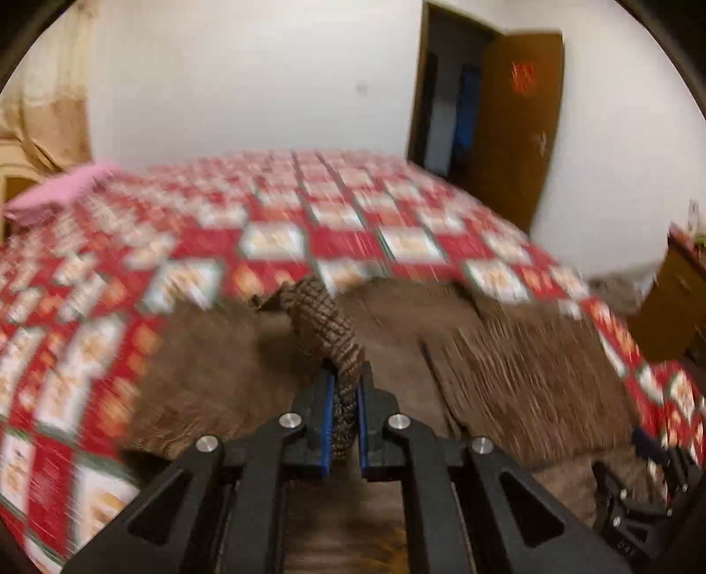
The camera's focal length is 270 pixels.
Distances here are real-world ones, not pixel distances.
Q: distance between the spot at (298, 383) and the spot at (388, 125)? around 2.136 meters
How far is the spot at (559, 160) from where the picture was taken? around 1.309 meters
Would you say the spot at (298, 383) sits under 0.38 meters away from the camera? yes
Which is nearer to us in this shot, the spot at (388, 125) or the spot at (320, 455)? the spot at (320, 455)
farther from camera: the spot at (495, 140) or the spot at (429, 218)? the spot at (495, 140)
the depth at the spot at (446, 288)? around 0.266 meters
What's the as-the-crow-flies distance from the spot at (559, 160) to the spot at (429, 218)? around 1.873 meters
